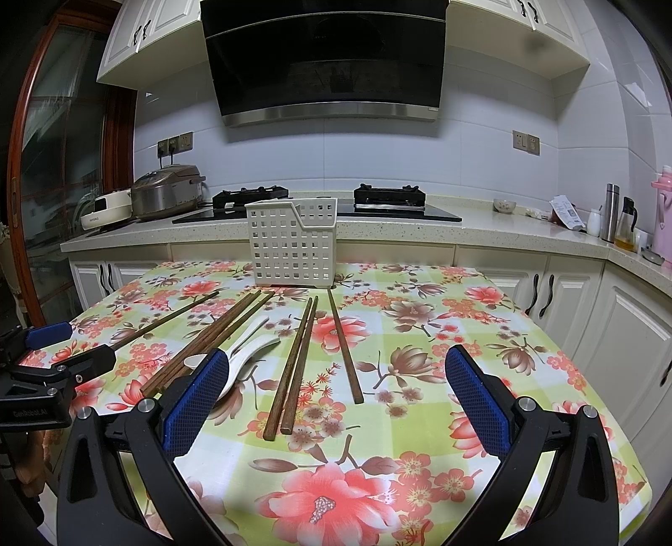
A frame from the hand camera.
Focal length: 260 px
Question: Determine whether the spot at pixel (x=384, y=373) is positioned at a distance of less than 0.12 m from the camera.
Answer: no

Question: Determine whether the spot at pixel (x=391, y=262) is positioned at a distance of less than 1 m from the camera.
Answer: yes

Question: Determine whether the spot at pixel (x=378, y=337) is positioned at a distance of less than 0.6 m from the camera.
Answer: yes

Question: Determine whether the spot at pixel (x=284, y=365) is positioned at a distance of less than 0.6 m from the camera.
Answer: yes

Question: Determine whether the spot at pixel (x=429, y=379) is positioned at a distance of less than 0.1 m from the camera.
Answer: no

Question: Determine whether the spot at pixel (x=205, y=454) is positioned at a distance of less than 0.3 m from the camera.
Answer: yes

